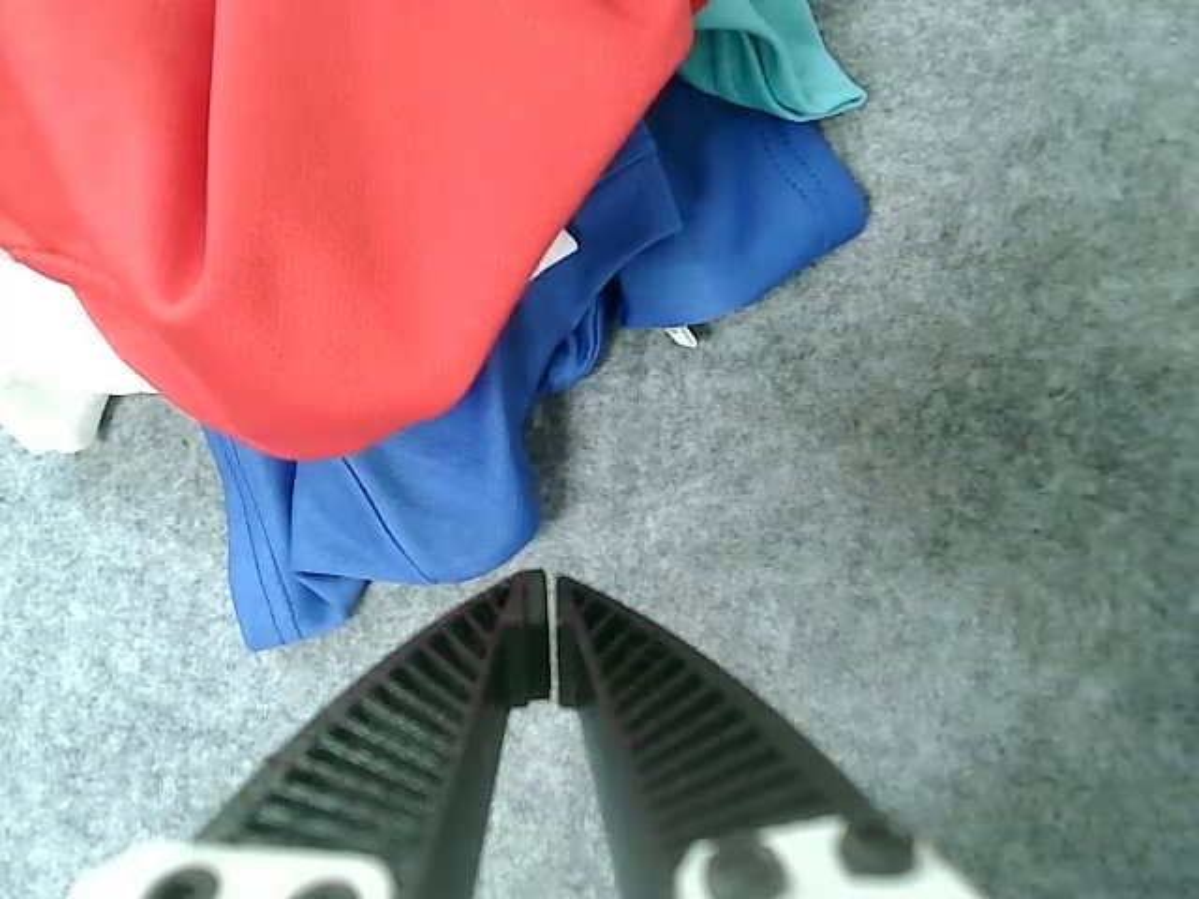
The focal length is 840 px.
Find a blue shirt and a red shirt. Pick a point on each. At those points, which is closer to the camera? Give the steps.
Blue shirt: at (452, 452), depth ≈ 22.6 cm
Red shirt: at (321, 188), depth ≈ 13.0 cm
Comparison: 13.0 < 22.6
Answer: red shirt
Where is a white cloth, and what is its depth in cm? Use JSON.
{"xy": [47, 384], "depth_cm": 26.2}
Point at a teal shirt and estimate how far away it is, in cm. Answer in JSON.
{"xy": [769, 57], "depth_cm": 21.1}
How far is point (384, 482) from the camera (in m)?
0.23
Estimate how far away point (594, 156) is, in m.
0.14
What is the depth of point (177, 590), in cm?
27.5
